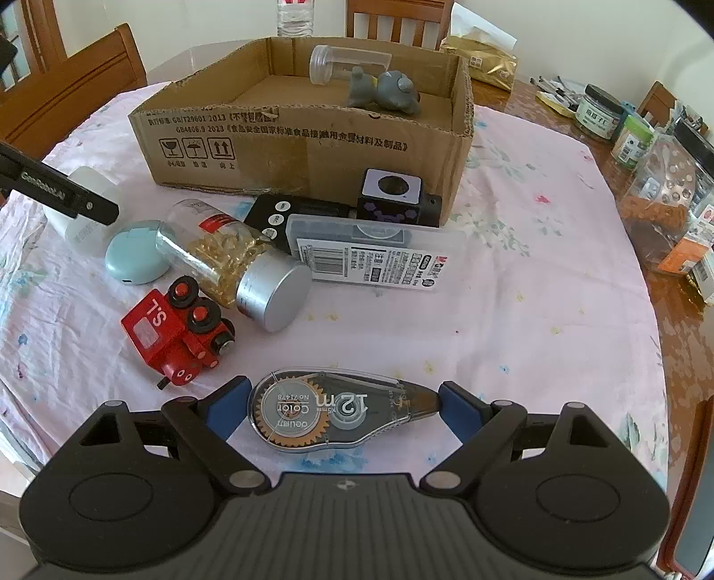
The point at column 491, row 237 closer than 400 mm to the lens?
Yes.
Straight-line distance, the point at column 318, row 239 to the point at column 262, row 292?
approx 36 mm
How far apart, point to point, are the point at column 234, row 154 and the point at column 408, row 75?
The distance is about 259 mm.
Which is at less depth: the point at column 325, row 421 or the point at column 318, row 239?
The point at column 325, row 421 is closer to the camera.
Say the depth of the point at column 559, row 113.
Around 387 mm.
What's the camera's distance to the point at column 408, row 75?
It's about 324 mm away.
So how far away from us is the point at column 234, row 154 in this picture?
Roughly 205 mm from the viewpoint.
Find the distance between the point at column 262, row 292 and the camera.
150 mm or so.
